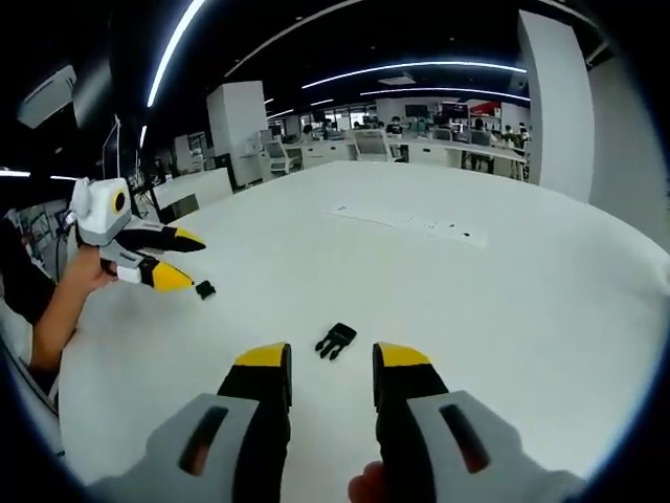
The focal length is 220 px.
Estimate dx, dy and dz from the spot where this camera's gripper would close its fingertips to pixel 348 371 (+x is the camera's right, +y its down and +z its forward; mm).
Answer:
(-1, 32, 15)

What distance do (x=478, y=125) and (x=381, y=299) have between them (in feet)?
17.30

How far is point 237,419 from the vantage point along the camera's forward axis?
48 millimetres

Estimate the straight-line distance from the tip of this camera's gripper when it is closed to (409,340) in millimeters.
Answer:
61

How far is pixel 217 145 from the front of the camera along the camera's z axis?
430.3 cm

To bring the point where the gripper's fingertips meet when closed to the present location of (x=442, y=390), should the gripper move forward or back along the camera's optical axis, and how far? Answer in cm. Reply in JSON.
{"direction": "back", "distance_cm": 6.8}

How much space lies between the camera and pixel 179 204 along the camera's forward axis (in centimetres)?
163.2

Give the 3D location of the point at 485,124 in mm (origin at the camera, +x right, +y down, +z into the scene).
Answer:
(3273, -2739, 3371)

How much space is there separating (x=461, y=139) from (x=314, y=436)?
4.64 m

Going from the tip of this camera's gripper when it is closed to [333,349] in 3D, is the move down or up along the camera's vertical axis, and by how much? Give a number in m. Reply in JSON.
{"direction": "down", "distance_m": 0.022}

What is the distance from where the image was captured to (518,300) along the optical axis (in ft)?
0.54

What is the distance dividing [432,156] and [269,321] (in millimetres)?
2250

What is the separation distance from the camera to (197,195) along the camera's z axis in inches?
68.67

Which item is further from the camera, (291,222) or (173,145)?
(173,145)

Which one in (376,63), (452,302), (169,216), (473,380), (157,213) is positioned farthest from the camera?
(376,63)

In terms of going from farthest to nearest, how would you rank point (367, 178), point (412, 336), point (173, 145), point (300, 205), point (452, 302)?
point (173, 145), point (367, 178), point (300, 205), point (452, 302), point (412, 336)

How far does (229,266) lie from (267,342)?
0.15 metres

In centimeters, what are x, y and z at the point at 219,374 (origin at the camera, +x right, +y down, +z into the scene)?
(-9.4, 10.2, 14.2)

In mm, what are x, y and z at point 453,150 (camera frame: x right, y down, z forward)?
(1255, -1052, 1907)

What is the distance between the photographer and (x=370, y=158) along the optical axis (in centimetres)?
237.0

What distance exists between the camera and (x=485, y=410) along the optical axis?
1.69 inches

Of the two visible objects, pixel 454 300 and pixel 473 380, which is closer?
pixel 473 380

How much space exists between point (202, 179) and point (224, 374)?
2.12m

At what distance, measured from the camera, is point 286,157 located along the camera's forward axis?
3158 millimetres

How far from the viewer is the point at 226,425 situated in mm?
44

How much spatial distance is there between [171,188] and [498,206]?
235.1 cm

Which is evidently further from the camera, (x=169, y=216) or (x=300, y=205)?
(x=169, y=216)
